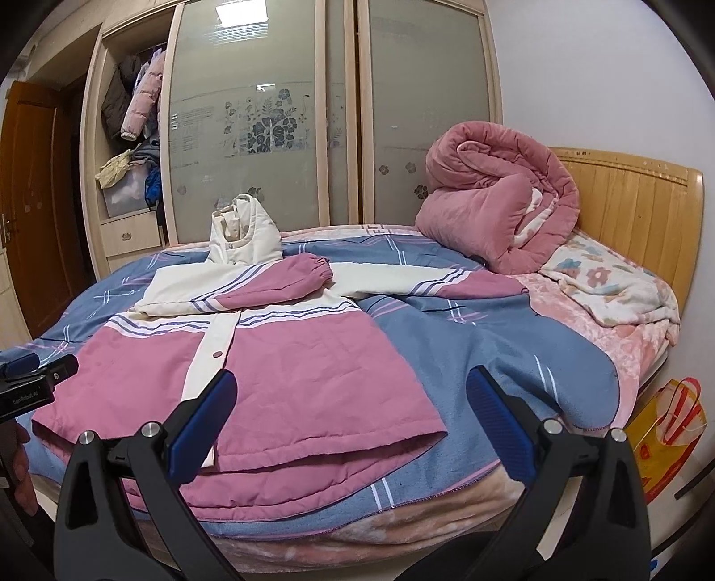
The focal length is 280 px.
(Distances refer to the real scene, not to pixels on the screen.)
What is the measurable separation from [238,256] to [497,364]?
25.66 inches

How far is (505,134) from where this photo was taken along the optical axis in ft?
2.604

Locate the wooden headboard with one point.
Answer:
[626, 197]

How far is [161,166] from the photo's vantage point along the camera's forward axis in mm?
1002

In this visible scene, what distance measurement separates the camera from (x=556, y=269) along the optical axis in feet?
2.267

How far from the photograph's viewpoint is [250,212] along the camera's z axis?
76.9 centimetres

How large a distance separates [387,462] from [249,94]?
4.756ft

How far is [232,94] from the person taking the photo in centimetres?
97.3

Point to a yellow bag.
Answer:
[670, 433]

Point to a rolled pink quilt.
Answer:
[501, 209]

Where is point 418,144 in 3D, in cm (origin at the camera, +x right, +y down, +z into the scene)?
(34.4, -78.1, 128.4)

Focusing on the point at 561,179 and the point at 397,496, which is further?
the point at 561,179

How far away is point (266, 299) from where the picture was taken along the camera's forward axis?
0.520m

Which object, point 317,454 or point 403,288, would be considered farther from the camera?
point 403,288

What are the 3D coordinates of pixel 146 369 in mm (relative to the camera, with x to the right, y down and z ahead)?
(-305, 116, 307)

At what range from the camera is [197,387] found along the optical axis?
0.952ft

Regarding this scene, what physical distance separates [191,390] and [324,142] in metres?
1.234

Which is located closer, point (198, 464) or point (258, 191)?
point (198, 464)

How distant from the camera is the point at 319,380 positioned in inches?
12.52

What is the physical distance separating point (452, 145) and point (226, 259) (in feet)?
2.760
